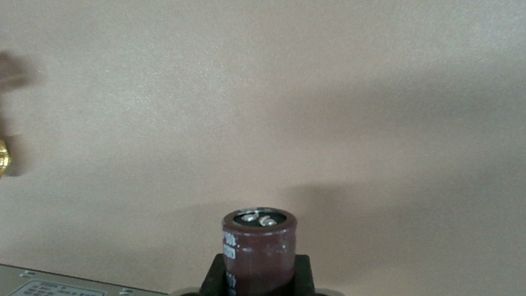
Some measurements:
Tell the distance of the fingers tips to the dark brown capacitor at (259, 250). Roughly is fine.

around 5 cm

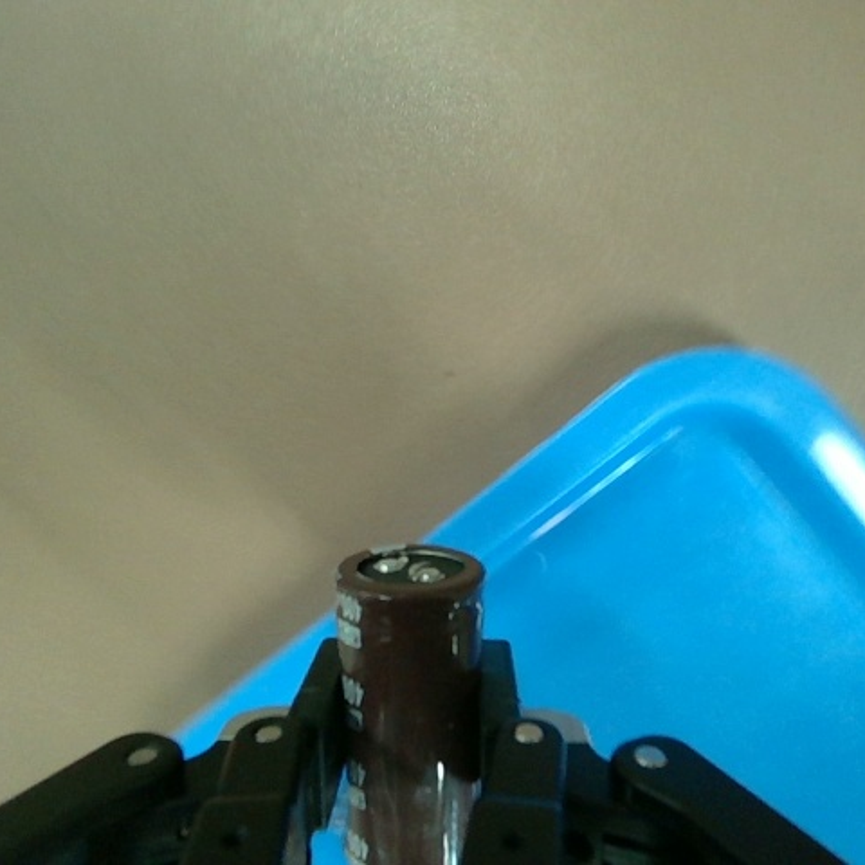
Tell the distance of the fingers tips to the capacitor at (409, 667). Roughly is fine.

around 4 cm

